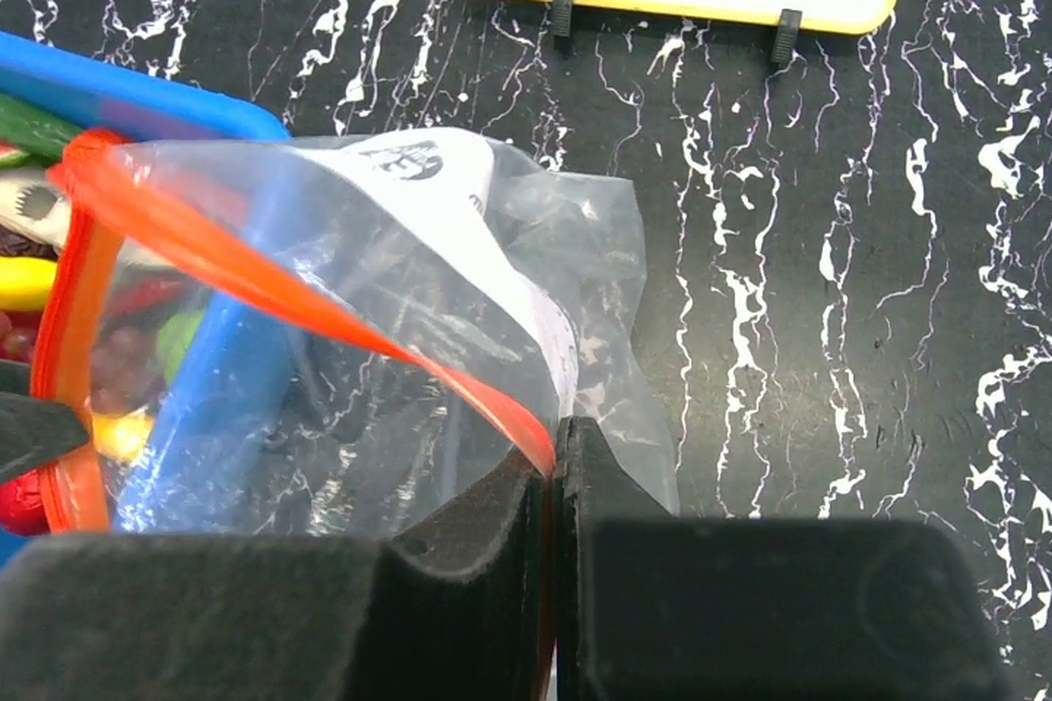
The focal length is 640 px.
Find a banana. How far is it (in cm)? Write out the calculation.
Position in the image: (12, 281)
Edge pixels: (11, 311), (14, 257)
Span in the image = √((14 - 11)² + (311 - 257)²) = 54 px
Actual span ≈ 3.1 cm
Depth = focal length · actual span / span in the image = 640 · 3.1 / 54 = 36.7 cm
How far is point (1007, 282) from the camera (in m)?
0.39
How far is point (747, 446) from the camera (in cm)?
38.9
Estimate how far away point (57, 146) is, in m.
0.37
